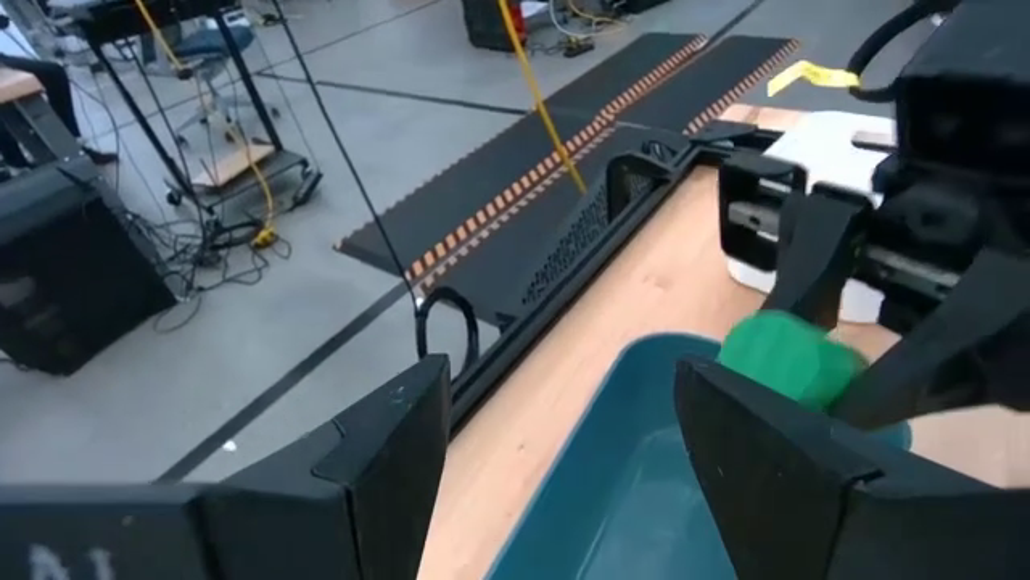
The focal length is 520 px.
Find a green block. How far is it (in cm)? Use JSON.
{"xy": [781, 352], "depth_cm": 15.3}
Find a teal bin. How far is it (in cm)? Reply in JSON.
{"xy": [617, 524], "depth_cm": 30.2}
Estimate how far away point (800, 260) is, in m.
0.196
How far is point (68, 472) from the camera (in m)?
1.490
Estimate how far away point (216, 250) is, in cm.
227.4
